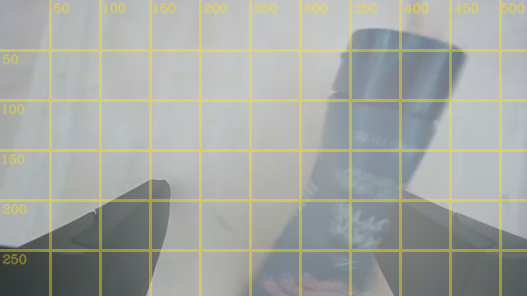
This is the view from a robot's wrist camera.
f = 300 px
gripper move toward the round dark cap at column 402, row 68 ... right by 2.8 centimetres, up by 4.6 centimetres and back by 2.9 centimetres
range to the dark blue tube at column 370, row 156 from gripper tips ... 4.7 centimetres
